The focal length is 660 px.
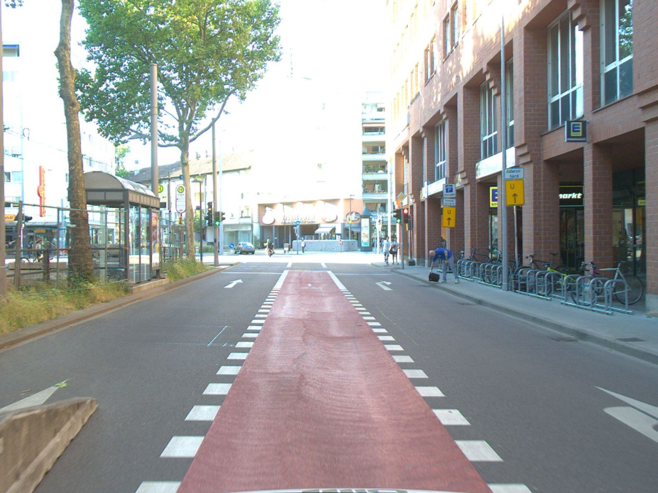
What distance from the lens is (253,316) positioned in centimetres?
1350

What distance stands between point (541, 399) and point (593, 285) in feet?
27.9

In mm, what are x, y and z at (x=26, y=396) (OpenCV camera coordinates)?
(-2909, 1375, 6350)

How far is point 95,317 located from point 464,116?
1870cm

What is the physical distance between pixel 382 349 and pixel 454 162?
22429 millimetres

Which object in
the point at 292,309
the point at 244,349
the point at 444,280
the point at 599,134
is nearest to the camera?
the point at 244,349

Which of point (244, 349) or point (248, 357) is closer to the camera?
point (248, 357)

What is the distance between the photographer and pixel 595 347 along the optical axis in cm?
1012

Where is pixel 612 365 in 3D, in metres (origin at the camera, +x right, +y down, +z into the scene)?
(3.66, 1.47, 8.62)

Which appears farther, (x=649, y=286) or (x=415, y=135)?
(x=415, y=135)

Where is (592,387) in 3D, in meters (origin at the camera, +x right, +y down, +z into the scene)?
(2.84, 1.45, 7.21)

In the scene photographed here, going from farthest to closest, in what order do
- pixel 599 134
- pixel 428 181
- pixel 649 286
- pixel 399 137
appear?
pixel 399 137, pixel 428 181, pixel 599 134, pixel 649 286

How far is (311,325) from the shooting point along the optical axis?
1225 cm

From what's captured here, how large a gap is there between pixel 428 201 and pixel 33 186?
57.3 m

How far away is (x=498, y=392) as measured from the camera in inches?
273

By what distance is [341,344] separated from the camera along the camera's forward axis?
1005cm

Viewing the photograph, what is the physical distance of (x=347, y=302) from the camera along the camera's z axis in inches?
677

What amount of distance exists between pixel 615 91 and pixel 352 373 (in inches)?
450

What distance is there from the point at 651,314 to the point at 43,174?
248 ft

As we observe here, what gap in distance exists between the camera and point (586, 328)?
11.6 metres

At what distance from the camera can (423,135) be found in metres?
36.9

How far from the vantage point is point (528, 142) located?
1972 centimetres

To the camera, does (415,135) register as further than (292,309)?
Yes
